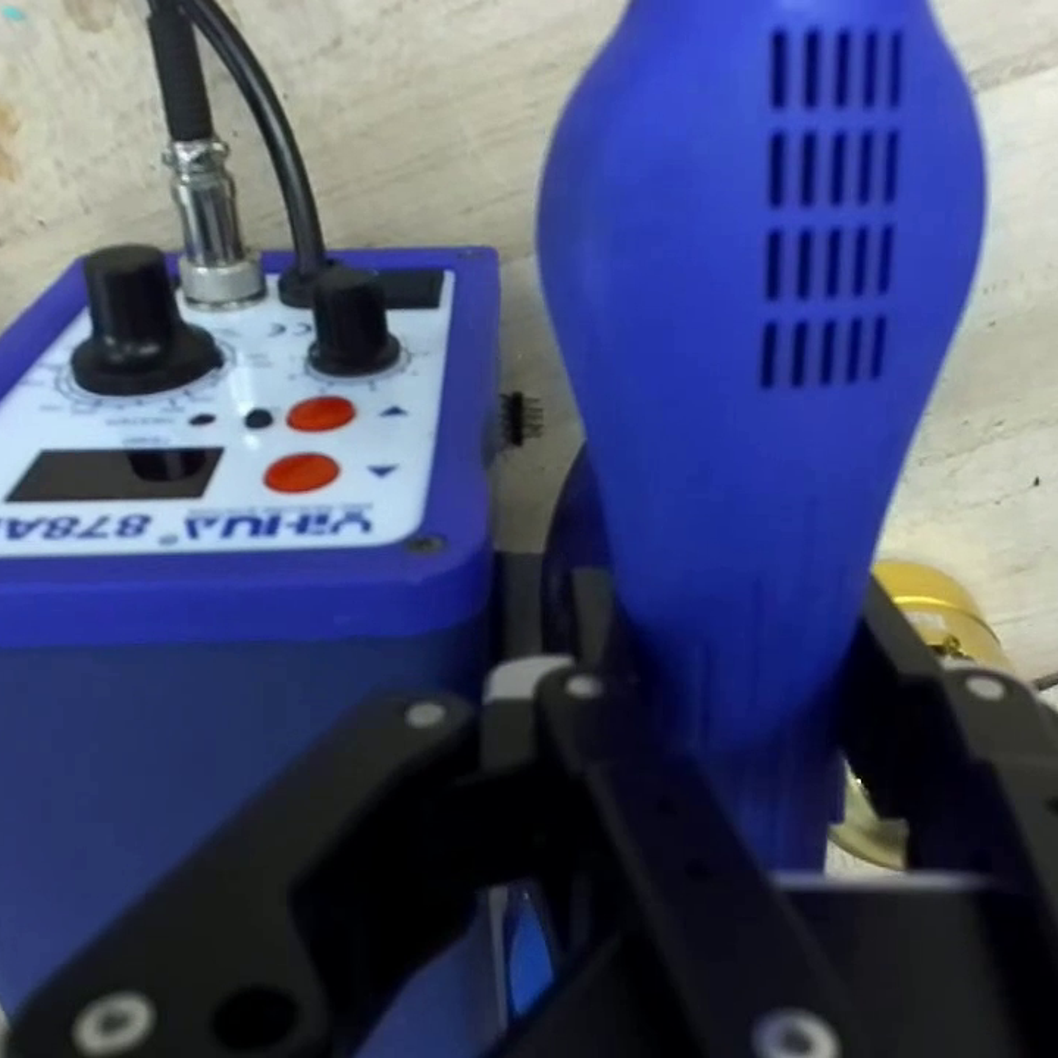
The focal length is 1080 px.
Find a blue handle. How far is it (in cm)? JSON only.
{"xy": [766, 163], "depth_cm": 11.4}
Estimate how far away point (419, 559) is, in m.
0.147
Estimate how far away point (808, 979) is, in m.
0.075
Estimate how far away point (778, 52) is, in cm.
11.2
